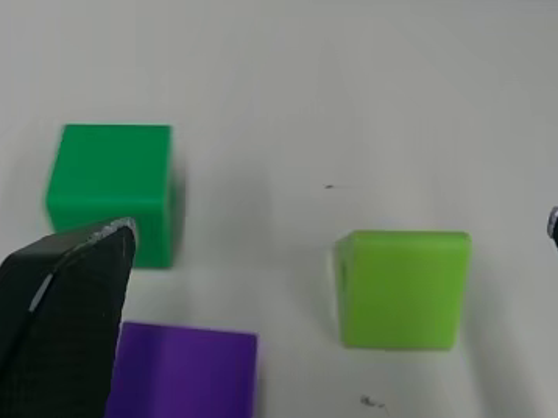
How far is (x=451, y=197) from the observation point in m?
0.190

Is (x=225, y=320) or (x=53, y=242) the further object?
(x=225, y=320)

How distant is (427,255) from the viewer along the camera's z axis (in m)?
0.140

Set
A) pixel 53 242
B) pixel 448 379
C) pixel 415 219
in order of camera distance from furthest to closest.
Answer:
1. pixel 415 219
2. pixel 448 379
3. pixel 53 242

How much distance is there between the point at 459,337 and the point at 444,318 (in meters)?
0.012

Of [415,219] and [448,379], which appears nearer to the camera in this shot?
[448,379]

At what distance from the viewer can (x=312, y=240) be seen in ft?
0.575

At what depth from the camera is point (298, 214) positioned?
7.13 inches

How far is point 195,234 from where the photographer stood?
0.174 m

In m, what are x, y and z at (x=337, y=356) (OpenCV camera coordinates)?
(0.014, 0.036, 0.152)

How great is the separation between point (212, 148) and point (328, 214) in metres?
0.044

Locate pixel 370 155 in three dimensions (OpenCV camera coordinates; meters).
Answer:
(0.030, -0.018, 0.200)

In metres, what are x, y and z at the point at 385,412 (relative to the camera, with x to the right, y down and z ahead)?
(0.025, 0.047, 0.144)

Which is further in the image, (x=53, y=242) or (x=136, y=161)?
(x=136, y=161)

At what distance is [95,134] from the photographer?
15.9cm

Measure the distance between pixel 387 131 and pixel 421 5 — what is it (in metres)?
0.089

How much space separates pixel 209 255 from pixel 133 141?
1.46 inches

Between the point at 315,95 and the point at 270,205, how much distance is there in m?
0.055

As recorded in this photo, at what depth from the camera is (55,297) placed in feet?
0.235

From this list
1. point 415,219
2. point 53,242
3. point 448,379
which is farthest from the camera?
point 415,219

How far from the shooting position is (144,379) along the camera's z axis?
0.119 meters

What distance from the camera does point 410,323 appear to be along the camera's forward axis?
14.9 cm
